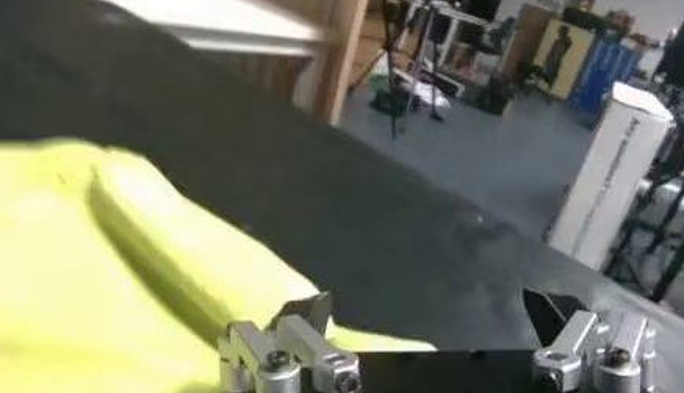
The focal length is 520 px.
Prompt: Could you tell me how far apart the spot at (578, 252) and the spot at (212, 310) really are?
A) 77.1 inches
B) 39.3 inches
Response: B

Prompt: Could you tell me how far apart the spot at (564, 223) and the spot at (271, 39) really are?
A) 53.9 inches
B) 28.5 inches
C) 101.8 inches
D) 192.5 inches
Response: B

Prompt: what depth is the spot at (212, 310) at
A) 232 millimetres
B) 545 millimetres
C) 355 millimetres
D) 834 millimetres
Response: A

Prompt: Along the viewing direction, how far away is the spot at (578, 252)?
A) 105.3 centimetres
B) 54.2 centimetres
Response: A

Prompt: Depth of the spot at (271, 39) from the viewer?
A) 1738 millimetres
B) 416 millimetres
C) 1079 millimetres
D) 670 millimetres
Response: C

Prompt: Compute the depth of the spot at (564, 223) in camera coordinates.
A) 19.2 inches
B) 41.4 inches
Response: B

